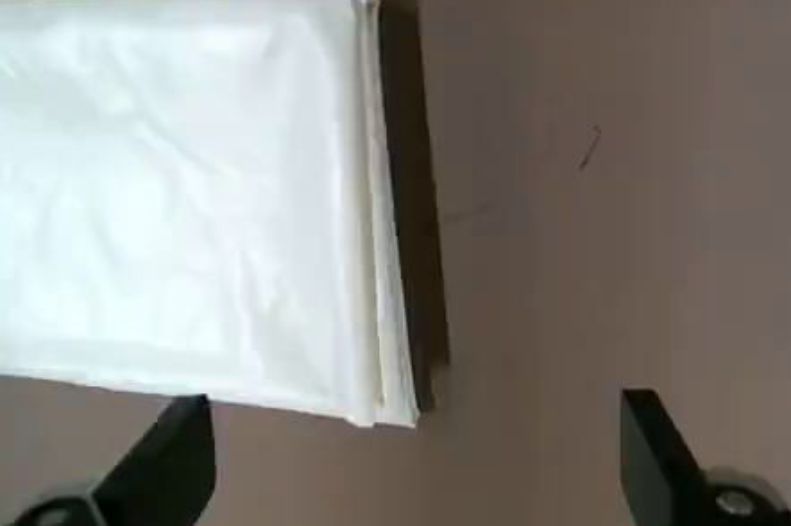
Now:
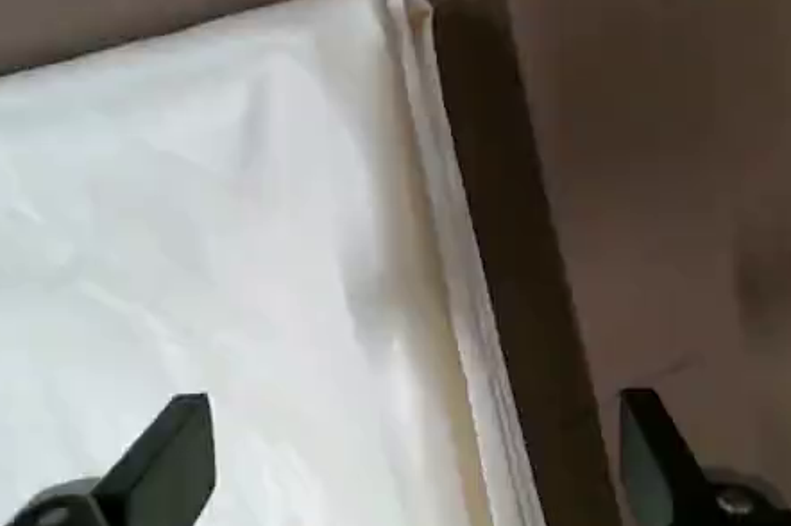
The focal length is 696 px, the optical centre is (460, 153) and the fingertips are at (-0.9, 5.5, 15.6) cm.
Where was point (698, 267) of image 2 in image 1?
[494, 155]
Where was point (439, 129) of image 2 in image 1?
[373, 65]
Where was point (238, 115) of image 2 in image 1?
[262, 43]
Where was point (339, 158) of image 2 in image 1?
[317, 75]
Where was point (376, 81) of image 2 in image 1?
[344, 36]
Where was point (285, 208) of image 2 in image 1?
[282, 99]
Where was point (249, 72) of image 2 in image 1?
[273, 20]
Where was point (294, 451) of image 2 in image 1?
[260, 239]
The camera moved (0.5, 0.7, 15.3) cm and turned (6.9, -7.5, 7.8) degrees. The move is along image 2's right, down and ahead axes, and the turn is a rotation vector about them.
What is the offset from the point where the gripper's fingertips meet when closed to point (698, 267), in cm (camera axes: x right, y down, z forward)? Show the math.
Same point in image 1: (494, 155)
Lens distortion: small
Corrected for the turn = (494, 155) rotated by (-6.9, 7.5, -7.8) degrees = (593, 229)
Disparity in x = 593 - 698 = -105 px
Pixels from centre = 593 - 460 = 133 px
Depth = (focal length · move right - pixels from centre · move ahead) / disparity = (696 · 0.5 - 133 · 15.3) / (-105) = (348 - 2034.9) / (-105) = -1686.9 / (-105) = 16.1 cm
Right of the camera = (x - centre x) · depth / focal length = (698 - 460) · 16.1 / 696 = 5.5 cm
Down from the camera = (y - centre y) · depth / focal length = (267 - 153) · 16.1 / 696 = 2.6 cm
From the fingertips = (right, down, depth) - fingertips = (5.5, 2.6, 16.1) - (-0.9, 5.5, 15.6) = (6.4, -2.9, 0.5) cm
Between the fingers? no
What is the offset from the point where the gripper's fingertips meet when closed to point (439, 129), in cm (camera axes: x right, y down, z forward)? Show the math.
Same point in image 1: (373, 65)
Lens distortion: small, but the parallax is too slight for a reliable depth
Estimated depth ≈ 16.9 cm
Right of the camera = (x - centre x) · depth / focal length = (439 - 460) · 16.9 / 696 = -0.5 cm
Down from the camera = (y - centre y) · depth / focal length = (129 - 153) · 16.9 / 696 = -0.6 cm
From the fingertips = (right, down, depth) - fingertips = (-0.5, -0.6, 16.9) - (-0.9, 5.5, 15.6) = (0.4, -6.1, 1.3) cm
Between the fingers? no
